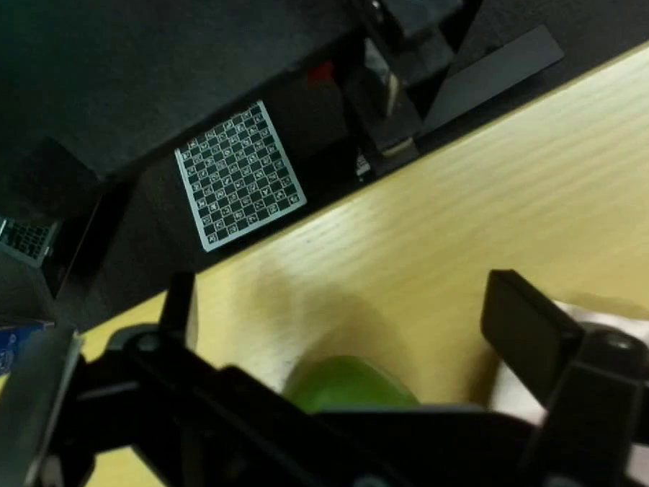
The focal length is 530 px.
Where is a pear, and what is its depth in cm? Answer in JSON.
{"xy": [354, 387], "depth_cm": 23.1}
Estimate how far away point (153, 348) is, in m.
0.11
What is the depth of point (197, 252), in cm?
107.5
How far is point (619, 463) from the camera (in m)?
0.07
